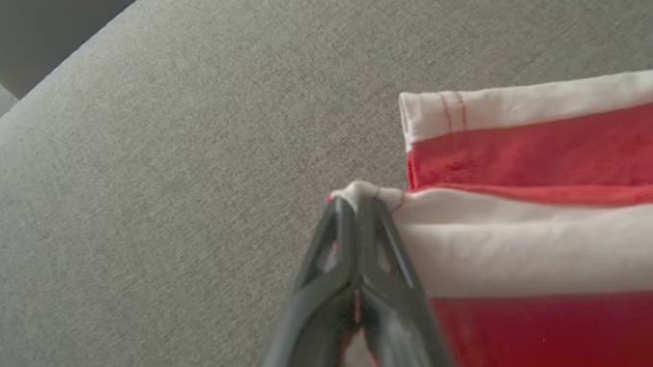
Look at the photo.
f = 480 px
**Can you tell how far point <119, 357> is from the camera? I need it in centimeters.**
about 20.4 cm

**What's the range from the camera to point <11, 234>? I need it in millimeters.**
about 241 mm

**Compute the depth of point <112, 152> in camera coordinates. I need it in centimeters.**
about 23.2 cm

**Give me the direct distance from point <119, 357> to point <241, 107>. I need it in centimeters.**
about 11.6 cm

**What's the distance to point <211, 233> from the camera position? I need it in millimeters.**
about 202 mm

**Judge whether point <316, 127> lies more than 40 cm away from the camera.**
nope

